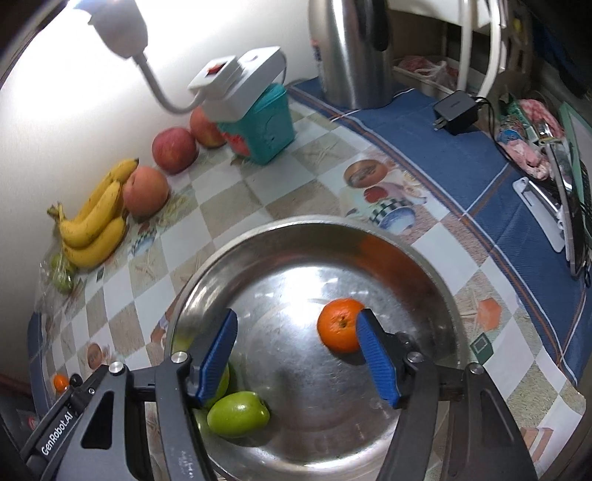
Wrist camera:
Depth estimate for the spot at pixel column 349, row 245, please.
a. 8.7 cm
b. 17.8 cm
b.
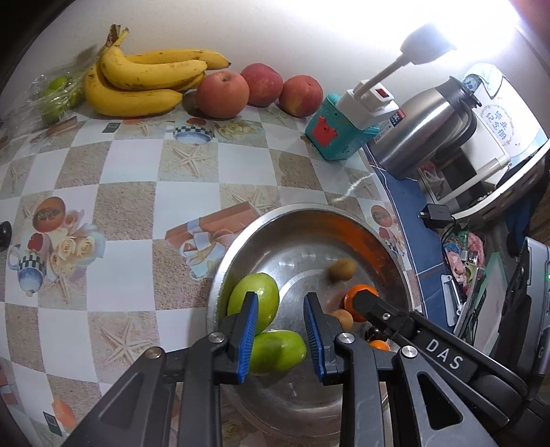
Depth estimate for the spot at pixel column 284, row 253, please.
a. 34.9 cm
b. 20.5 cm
b.
